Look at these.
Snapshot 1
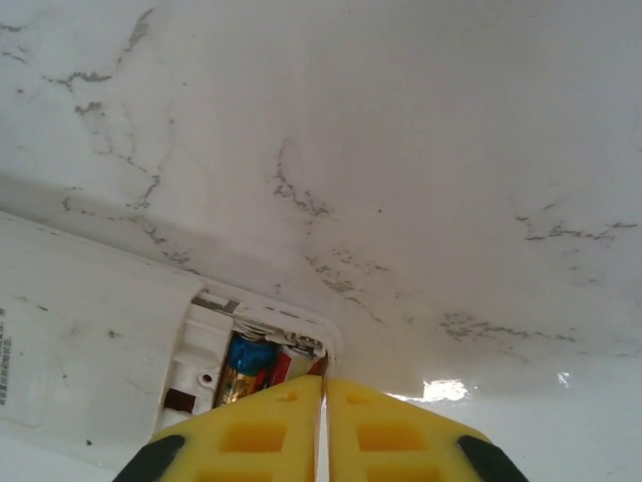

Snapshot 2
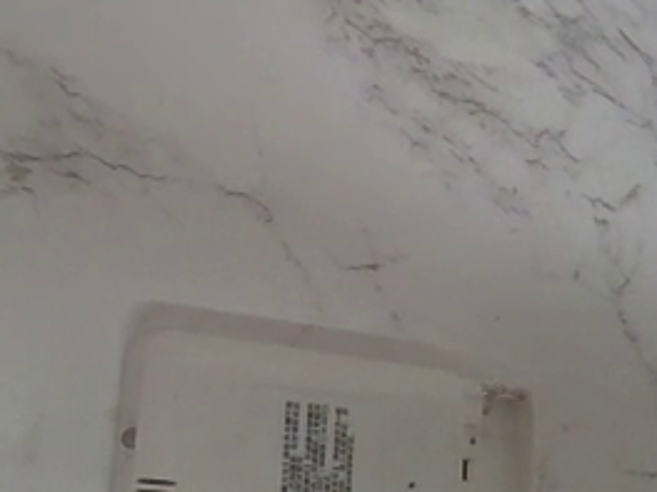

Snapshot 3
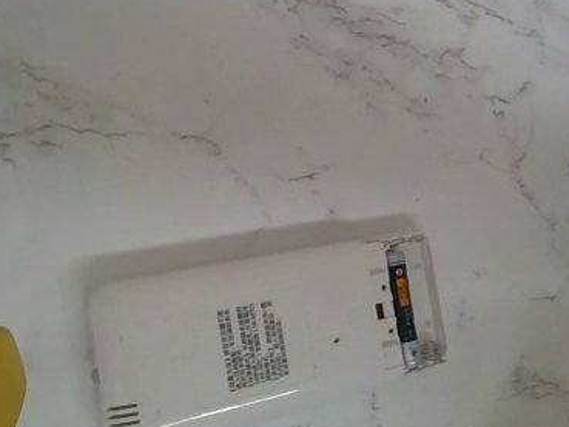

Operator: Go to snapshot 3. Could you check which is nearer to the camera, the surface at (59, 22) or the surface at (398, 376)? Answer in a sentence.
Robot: The surface at (59, 22) is nearer.
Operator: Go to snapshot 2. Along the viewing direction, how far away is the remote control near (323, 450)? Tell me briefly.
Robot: 24.6 cm.
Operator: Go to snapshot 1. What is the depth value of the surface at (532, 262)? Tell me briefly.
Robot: 8.9 cm from the camera.
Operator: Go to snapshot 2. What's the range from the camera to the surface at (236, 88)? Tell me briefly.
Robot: Looks like 27.2 cm.
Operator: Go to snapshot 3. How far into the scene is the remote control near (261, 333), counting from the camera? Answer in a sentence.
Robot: I'd estimate 19.8 cm.
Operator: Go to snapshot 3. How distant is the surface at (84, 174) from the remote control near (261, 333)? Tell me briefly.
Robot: About 7.7 cm apart.
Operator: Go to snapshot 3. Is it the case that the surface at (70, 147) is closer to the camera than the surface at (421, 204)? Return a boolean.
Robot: True
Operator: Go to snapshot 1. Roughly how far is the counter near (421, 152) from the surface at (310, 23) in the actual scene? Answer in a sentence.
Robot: I get 3.6 cm.
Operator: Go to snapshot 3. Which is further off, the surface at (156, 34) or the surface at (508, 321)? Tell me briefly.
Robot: Probably the surface at (508, 321).
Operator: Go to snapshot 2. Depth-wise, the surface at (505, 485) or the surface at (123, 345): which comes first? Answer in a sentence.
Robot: It looks like the surface at (123, 345) is nearer.
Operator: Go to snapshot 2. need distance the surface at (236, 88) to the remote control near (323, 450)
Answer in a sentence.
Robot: I get 10.2 cm.
